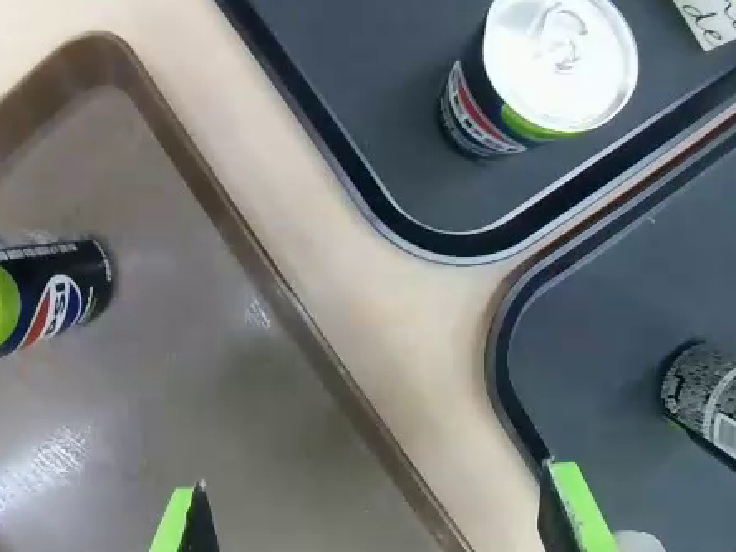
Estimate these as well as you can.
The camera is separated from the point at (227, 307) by 292 mm.
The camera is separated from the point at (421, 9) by 282 mm.
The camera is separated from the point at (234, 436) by 299 mm.
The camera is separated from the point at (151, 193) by 286 mm.
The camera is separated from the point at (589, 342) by 301 mm.
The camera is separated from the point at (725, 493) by 313 mm.
